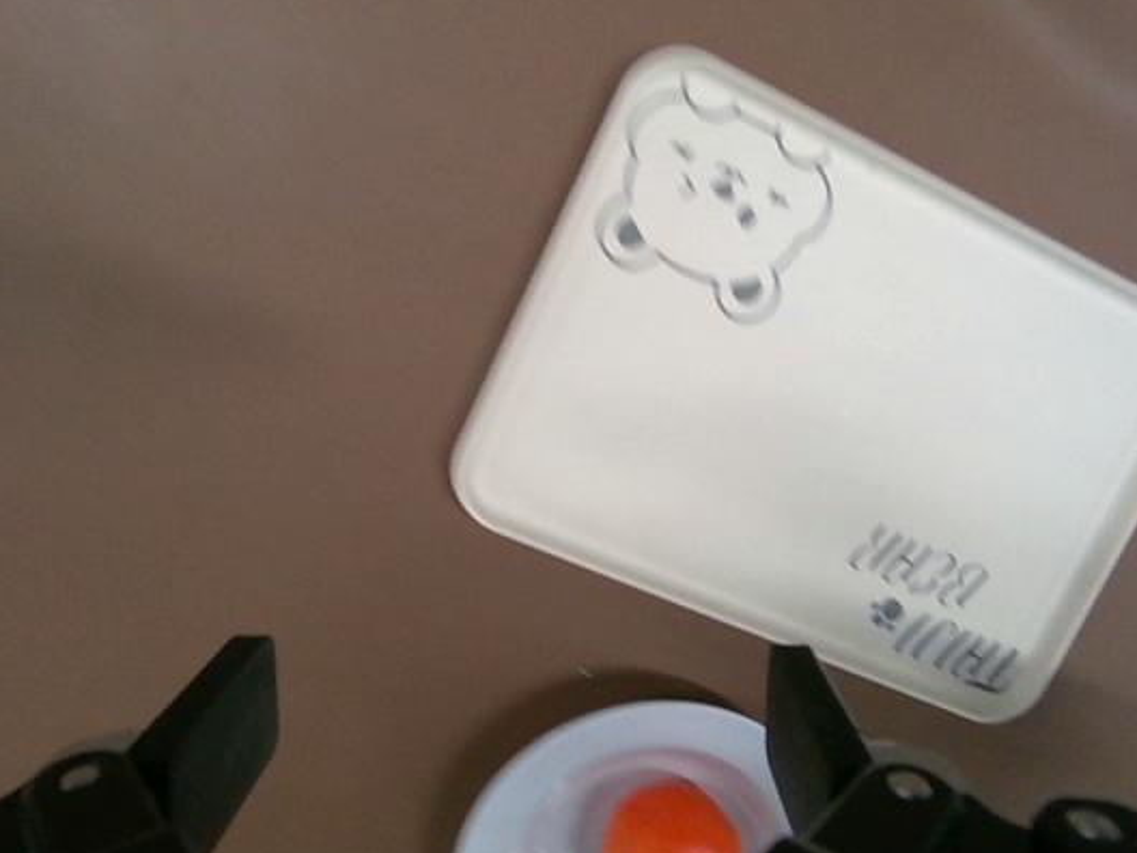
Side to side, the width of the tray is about 27.0 centimetres.
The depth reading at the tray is 46.0 centimetres.
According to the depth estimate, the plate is 46.0 centimetres from the camera.
